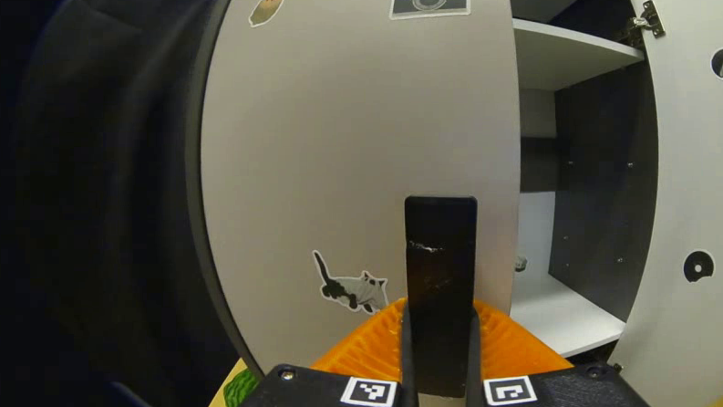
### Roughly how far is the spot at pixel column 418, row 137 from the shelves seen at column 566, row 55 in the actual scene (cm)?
around 28.6 cm

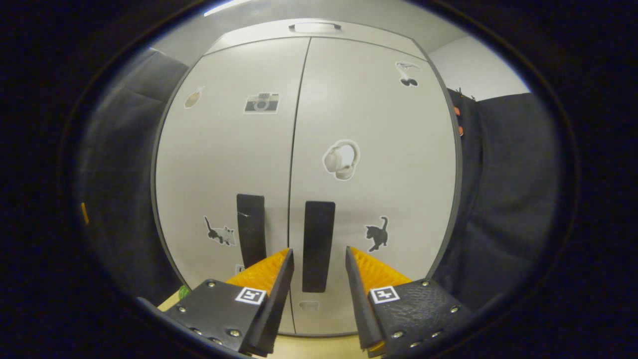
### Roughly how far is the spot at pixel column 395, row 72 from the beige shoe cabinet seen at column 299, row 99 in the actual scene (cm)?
around 17.5 cm

